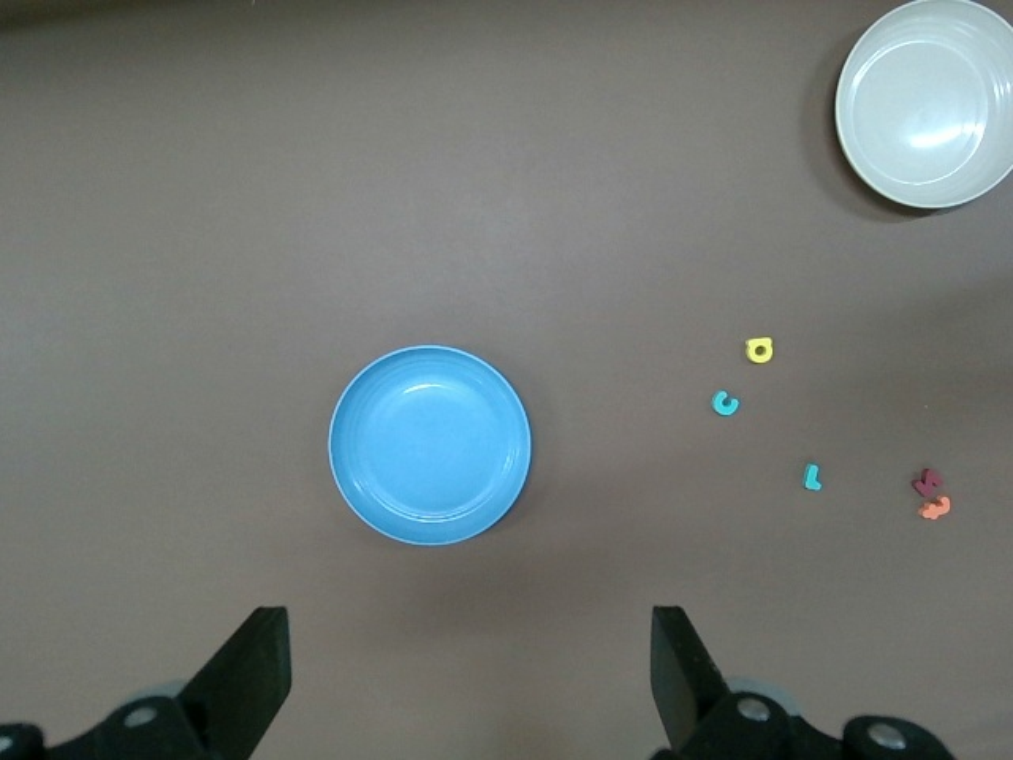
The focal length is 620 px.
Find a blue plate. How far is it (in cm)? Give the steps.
Pixel: (429, 445)
Edges: (328, 445), (531, 445)
Size in the image = 531 - 328 = 203 px
Real size ≈ 19.8 cm
Distance from the camera = focal length · real size / size in the image = 620 · 19.8 / 203 = 60.5 cm
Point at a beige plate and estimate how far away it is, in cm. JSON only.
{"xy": [926, 103], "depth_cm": 60.2}
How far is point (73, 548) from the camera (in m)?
0.62
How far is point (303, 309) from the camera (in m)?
0.61
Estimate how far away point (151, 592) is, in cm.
63.0
